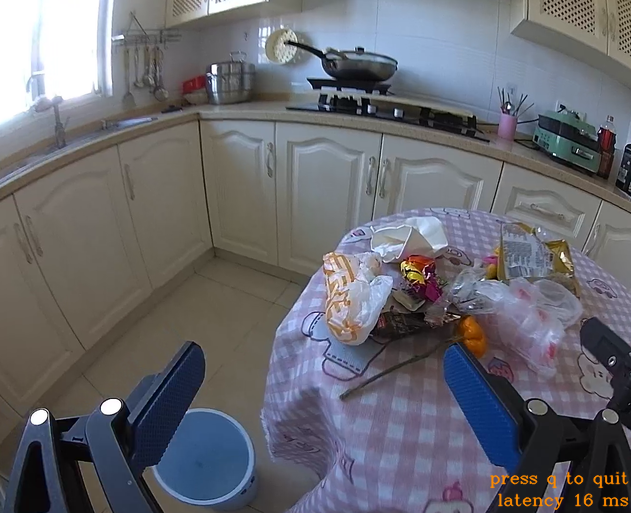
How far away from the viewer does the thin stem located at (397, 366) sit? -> About 22.5 cm from the camera.
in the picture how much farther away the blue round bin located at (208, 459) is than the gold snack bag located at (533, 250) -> Just about 35.9 cm.
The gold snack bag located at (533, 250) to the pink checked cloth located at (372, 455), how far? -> The distance is about 30.5 cm.
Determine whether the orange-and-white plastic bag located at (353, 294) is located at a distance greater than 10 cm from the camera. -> Yes.
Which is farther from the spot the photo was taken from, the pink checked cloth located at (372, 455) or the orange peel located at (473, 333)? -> The orange peel sits farther back.
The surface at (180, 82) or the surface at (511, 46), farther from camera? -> Farther: the surface at (180, 82)
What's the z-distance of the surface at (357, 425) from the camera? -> Roughly 19.0 cm from the viewpoint.
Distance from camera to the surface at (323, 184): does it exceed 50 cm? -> Yes.
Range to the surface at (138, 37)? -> I'd say 110.5 cm.
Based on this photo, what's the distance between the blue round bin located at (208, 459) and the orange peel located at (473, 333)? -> ~79.8 cm
